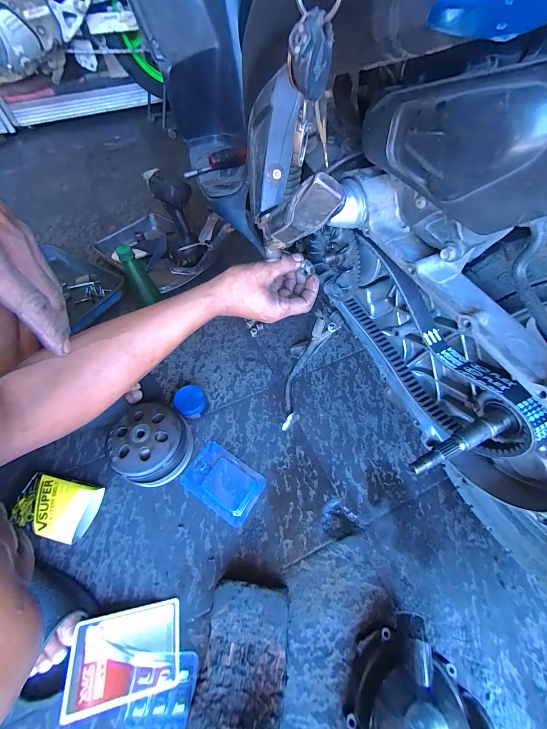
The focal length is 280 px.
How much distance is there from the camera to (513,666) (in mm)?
398

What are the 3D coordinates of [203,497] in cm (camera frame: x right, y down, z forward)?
(-12.3, 22.9, 50.6)

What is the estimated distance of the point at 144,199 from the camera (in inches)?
41.11

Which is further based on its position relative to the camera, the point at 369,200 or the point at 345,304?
the point at 345,304

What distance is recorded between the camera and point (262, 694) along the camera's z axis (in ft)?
1.183

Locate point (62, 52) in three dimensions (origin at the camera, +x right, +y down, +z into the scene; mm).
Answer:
(-783, -1162, 999)

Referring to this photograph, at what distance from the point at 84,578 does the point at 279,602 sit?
1.013 ft

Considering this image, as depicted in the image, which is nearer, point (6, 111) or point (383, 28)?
point (383, 28)

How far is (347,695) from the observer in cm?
38.4

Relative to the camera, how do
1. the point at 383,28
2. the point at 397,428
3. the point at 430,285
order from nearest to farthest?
the point at 383,28 < the point at 430,285 < the point at 397,428

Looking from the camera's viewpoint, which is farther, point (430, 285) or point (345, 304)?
point (345, 304)

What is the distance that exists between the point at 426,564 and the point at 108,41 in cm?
191.5

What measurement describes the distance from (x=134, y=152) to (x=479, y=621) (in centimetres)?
183.9

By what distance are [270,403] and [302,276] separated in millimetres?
300

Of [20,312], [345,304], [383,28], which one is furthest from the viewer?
[345,304]

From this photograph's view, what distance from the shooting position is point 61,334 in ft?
0.706

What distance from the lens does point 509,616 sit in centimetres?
42.4

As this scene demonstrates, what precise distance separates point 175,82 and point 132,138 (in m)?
1.018

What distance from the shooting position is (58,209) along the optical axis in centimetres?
101.0

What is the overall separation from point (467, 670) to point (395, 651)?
0.110 m

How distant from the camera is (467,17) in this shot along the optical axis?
12.1 cm

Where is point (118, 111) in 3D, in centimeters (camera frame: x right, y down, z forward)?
(-80.9, -132.9, 142.1)

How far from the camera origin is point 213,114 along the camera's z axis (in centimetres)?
63.1
